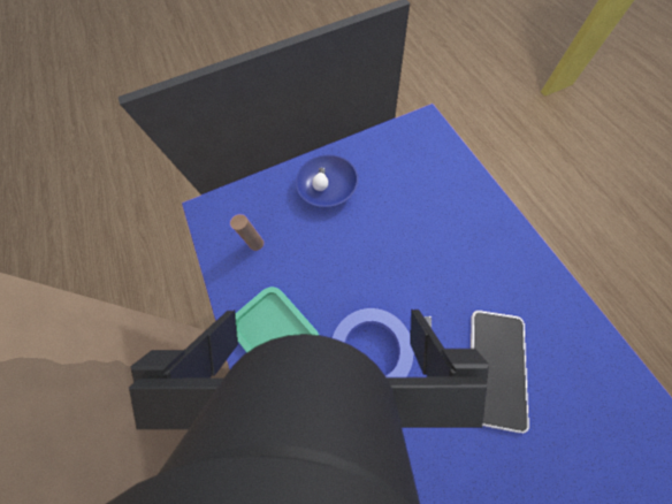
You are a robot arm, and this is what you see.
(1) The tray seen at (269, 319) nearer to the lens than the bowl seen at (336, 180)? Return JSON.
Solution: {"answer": true}
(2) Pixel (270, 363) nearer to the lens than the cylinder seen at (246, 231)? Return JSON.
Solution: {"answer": true}
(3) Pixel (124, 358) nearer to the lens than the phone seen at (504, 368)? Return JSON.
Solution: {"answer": false}
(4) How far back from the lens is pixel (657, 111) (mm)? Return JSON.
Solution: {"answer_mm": 1613}
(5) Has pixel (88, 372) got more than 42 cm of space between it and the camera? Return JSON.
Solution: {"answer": true}
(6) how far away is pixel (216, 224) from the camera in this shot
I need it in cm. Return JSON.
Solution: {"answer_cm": 50.5}
